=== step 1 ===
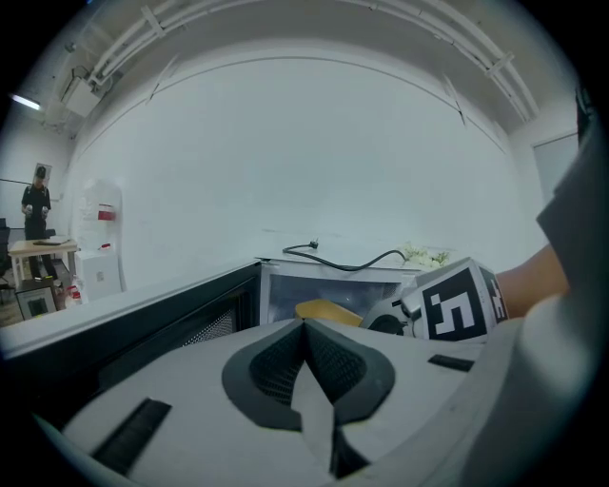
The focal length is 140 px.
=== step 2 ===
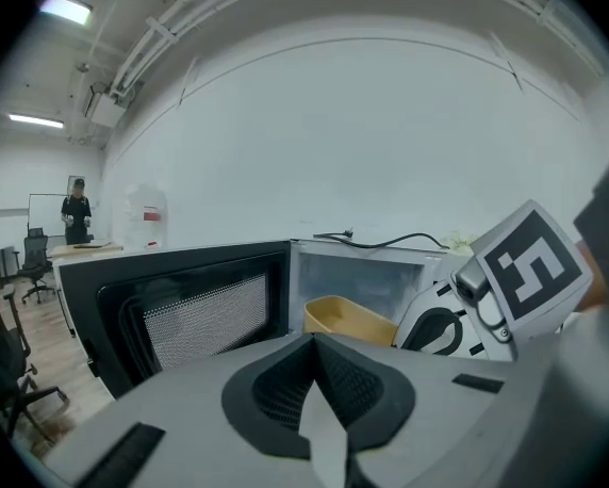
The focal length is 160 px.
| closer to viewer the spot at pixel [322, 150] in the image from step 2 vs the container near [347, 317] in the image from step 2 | the container near [347, 317] in the image from step 2 |
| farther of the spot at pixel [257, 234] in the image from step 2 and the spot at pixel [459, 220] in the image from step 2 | the spot at pixel [257, 234] in the image from step 2 |
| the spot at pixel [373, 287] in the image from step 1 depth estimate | 397 mm |
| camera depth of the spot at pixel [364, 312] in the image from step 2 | 254 mm |
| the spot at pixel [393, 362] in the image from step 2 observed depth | 58 mm |
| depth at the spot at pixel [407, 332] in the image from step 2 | 138 mm |
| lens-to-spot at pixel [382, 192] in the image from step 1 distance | 573 mm |
